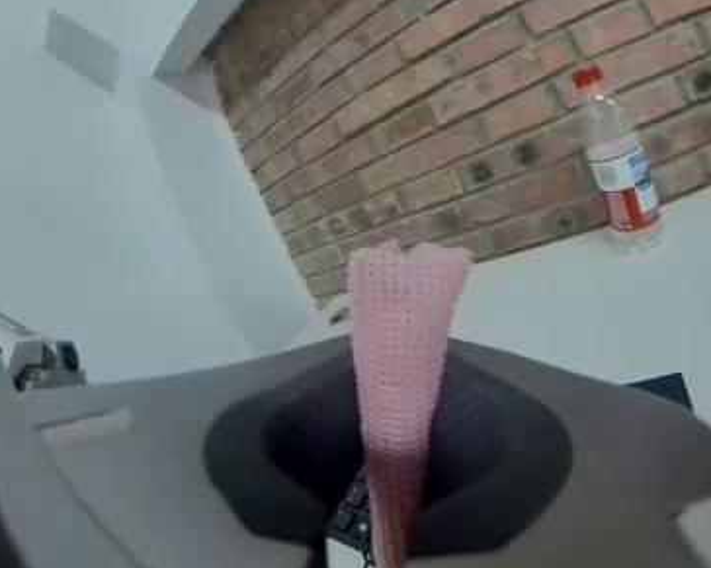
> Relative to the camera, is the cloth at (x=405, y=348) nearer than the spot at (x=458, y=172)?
Yes
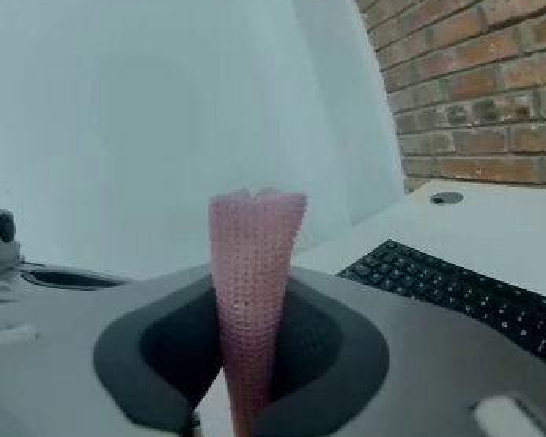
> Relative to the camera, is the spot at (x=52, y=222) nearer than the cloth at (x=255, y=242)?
No
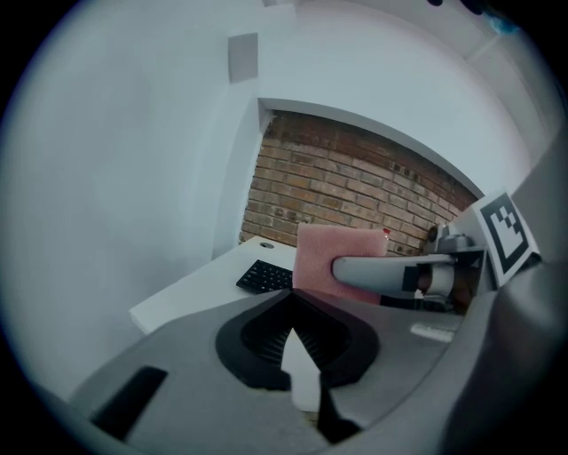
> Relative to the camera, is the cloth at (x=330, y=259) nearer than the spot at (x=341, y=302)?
No
